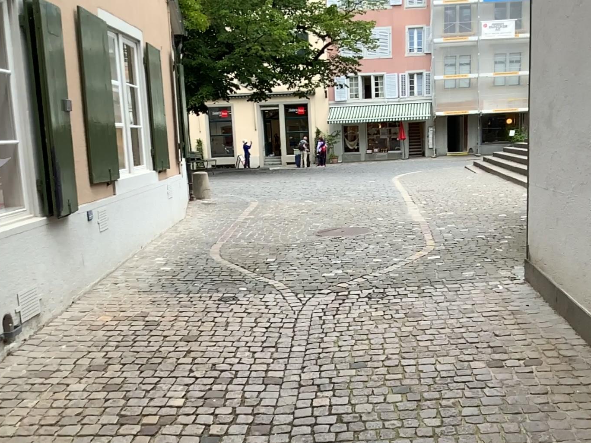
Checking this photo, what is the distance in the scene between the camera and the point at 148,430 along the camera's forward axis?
3.23 m

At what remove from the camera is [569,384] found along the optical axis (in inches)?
131

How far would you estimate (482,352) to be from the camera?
390cm

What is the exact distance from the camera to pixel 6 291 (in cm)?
447

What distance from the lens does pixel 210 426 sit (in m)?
3.25

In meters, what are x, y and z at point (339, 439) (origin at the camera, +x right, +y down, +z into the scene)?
(0.20, 0.97, 3.02)

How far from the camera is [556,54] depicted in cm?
433

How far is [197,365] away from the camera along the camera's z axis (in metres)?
4.07

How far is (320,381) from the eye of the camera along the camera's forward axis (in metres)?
3.71

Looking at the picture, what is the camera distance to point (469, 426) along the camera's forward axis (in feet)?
9.86
